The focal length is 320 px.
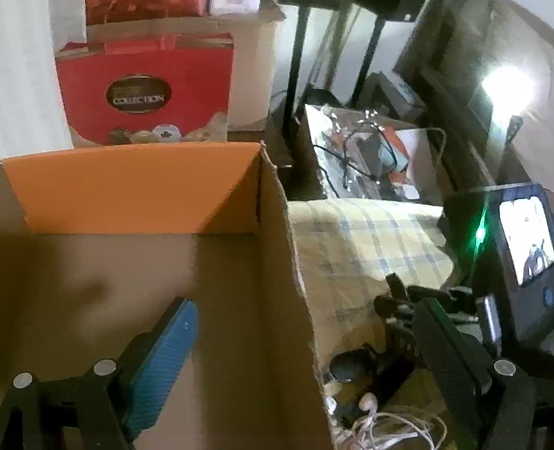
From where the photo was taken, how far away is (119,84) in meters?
0.445

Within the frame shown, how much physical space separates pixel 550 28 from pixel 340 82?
84.7 cm

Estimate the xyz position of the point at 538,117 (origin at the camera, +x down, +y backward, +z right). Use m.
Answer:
(-0.331, -0.698, 0.795)

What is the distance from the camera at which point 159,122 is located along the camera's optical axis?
523 mm

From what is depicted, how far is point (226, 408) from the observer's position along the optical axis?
0.650 feet

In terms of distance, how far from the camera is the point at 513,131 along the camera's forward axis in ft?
1.710

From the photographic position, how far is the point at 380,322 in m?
0.259

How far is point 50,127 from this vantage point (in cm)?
35.1

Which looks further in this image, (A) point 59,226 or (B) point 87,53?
(B) point 87,53

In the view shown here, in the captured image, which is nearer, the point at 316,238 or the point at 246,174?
the point at 246,174

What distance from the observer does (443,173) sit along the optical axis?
0.700 meters

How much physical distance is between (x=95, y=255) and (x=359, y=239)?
25.4cm

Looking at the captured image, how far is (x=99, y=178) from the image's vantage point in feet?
0.730

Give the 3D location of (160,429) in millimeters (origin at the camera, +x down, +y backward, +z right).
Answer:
(142, -181, -85)

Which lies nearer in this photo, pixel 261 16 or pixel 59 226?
pixel 59 226

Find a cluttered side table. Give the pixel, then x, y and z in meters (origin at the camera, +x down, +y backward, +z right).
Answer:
[360, 153], at (-0.154, -0.658, 0.178)

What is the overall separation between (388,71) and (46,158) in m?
1.051

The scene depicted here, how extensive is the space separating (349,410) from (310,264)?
13.4 cm
